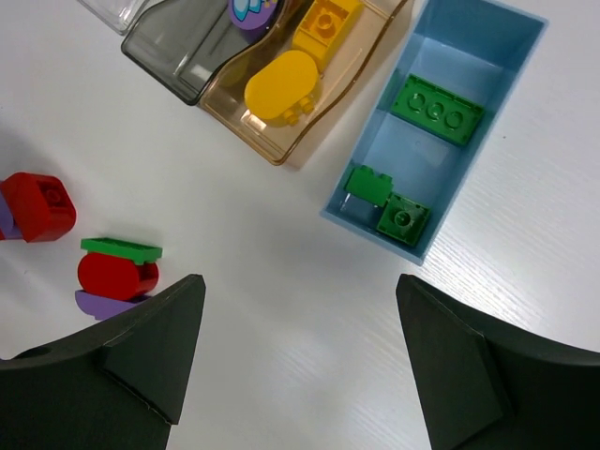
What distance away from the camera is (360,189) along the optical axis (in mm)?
280

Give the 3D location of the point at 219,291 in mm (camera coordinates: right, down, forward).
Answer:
(-80, 57, 340)

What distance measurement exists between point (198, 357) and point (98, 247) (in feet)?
0.442

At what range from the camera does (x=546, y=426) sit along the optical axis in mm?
61

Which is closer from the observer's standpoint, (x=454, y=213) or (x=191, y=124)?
(x=454, y=213)

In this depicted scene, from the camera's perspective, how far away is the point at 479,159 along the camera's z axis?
294 millimetres

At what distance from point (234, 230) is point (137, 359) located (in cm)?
25.0

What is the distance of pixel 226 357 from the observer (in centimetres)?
34.0

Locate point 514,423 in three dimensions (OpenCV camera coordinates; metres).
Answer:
(0.039, 0.037, 0.069)

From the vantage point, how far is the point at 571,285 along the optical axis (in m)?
0.283

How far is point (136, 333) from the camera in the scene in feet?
0.290

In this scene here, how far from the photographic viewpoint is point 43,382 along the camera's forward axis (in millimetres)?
57

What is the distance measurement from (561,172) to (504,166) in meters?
0.041

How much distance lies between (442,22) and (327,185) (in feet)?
0.486

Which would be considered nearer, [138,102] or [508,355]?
[508,355]

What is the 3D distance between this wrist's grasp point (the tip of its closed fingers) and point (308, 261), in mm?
174

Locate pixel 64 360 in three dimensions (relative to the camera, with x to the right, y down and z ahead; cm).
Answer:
(-4.4, 2.4, 6.6)

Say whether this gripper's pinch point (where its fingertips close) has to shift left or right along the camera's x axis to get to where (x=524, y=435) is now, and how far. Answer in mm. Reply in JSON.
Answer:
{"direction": "right", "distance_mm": 43}

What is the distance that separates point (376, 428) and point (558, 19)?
0.361m

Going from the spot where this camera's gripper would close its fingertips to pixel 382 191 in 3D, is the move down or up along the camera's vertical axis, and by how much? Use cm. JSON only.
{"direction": "up", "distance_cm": 5.0}

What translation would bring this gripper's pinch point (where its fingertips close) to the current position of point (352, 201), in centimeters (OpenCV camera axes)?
(4.1, -4.5, 16.0)

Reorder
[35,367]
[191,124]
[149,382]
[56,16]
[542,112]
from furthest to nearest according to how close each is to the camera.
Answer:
[56,16] > [191,124] > [542,112] > [149,382] > [35,367]

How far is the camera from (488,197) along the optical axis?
0.293 meters

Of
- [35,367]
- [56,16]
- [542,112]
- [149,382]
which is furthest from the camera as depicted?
[56,16]

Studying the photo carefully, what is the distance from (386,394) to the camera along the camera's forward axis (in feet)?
1.025

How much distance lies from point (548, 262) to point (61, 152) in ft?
1.502

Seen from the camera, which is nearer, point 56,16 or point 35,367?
point 35,367
